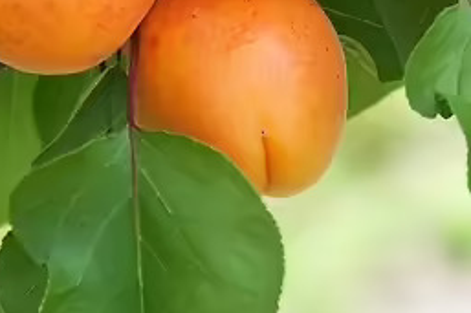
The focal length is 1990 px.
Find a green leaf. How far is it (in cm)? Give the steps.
Location: (154, 249)
Edge pixels: (13, 211), (281, 260)
Size in pixels = sqrt((281 - 13)**2 + (260 - 211)**2) = 272 px
Actual size ~ 5.1 cm
Depth = focal length * actual size / size in pixels = 1990 * 5.1 / 272 = 37.3 cm
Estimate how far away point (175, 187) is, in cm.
37.9
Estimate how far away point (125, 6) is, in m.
0.38
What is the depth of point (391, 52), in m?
0.45
